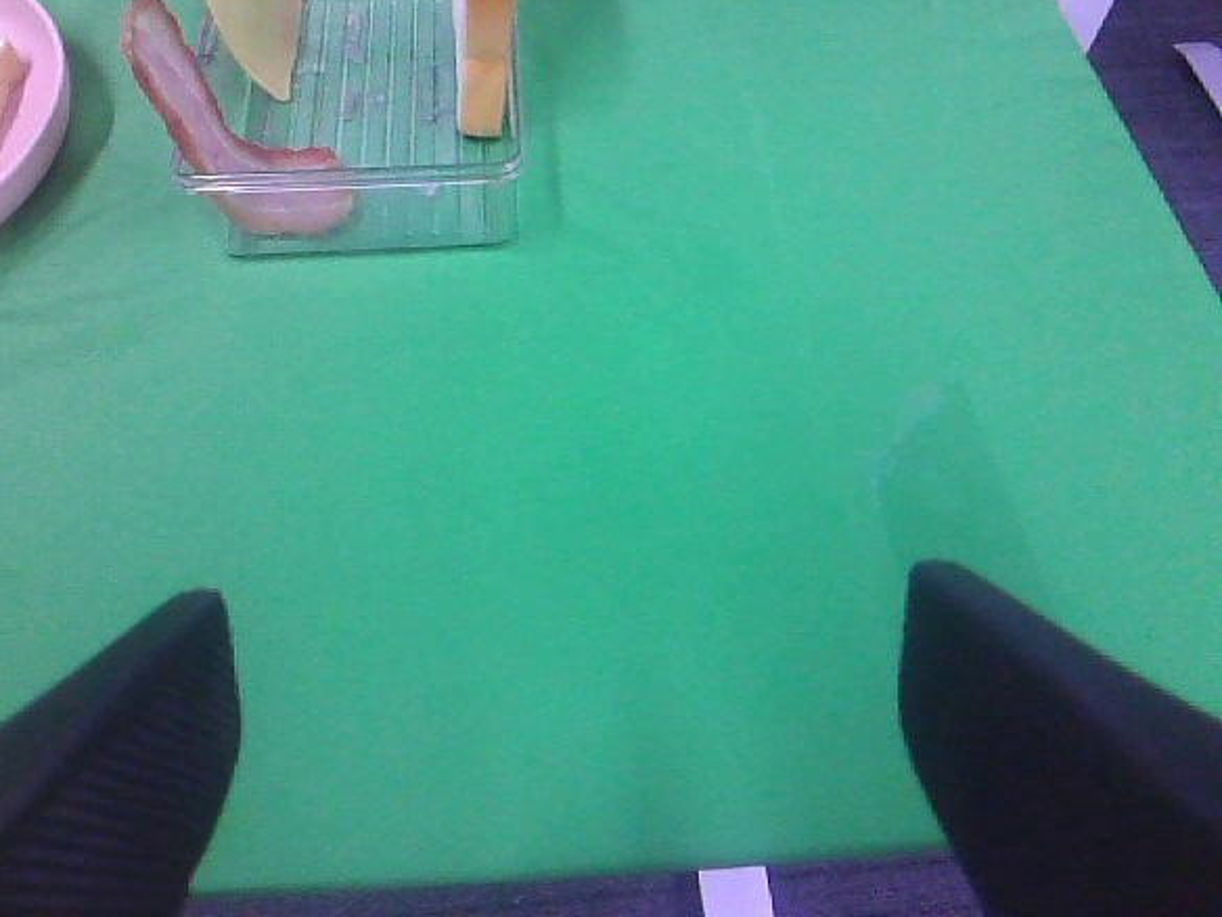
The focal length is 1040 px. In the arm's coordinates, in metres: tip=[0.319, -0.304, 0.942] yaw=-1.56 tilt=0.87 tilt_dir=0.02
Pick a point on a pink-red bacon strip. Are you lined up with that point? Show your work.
Pink-red bacon strip: at (164, 63)
Spot straight below the gripper: (542, 837)
Gap right in the picture ≈ -0.139 m
Gap up in the picture ≈ 0.259 m
Picture right, in the arm's axes = (cos(yaw), sin(yaw)) = (cos(-1.56), sin(-1.56)) = (0.011, -1.000)
Picture up, in the arm's axes = (-sin(yaw), cos(yaw)) = (1.000, 0.011)
Move = gap right × picture right + gap up × picture up = -0.139 × (0.011, -1.000) + 0.259 × (1.000, 0.011) = (0.257, 0.142) m
Goal = tip + move = (0.319, -0.304) + (0.257, 0.142) = (0.576, -0.162) m
Length of the move = √(0.257² + 0.142²) = 0.294 m
Lined up (within 0.02 m)? 0.294 ≥ 0.02, so no
